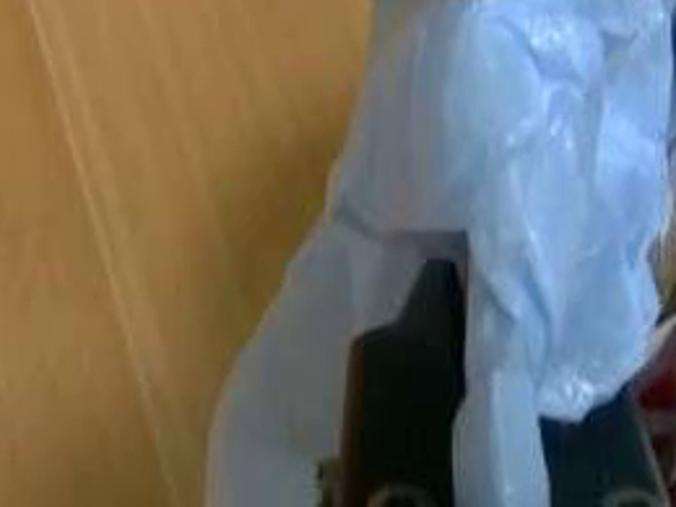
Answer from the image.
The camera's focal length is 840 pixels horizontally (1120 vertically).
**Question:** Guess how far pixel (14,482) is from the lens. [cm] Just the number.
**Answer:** 32.4

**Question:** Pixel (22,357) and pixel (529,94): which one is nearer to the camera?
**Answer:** pixel (529,94)

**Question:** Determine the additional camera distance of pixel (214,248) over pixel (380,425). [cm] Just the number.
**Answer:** 24.2

